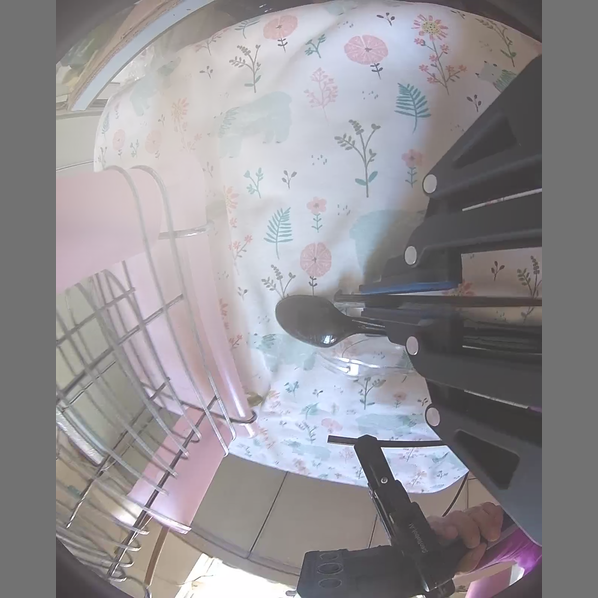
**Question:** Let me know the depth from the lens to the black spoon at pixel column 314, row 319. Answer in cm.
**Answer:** 14 cm from the camera.

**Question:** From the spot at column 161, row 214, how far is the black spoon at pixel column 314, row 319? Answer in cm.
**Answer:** roughly 11 cm

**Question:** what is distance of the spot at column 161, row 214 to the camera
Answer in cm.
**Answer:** It's 11 cm away.

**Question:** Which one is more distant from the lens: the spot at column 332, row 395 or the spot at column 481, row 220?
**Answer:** Looks like the spot at column 332, row 395.

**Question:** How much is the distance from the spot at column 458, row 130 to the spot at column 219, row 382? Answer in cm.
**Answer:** Estimated: 23 cm.

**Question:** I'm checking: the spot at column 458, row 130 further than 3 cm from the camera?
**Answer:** Yep.

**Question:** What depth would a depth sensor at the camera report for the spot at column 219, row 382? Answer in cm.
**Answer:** Roughly 17 cm.

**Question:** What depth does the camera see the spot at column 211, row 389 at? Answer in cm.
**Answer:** 17 cm or so.

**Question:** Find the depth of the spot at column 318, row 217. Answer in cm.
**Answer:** It's about 12 cm away.

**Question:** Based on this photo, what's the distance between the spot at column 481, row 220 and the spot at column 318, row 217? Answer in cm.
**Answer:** I get 9 cm.

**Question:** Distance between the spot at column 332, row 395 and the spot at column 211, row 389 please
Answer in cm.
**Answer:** About 10 cm, straight-line.

